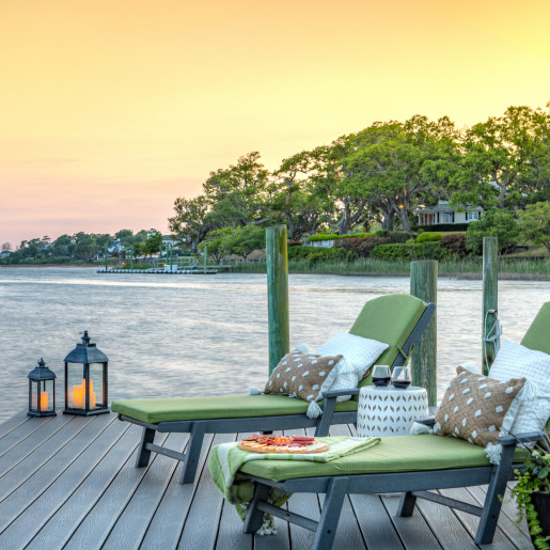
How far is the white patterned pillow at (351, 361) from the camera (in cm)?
498.4
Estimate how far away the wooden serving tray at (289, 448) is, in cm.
338.1
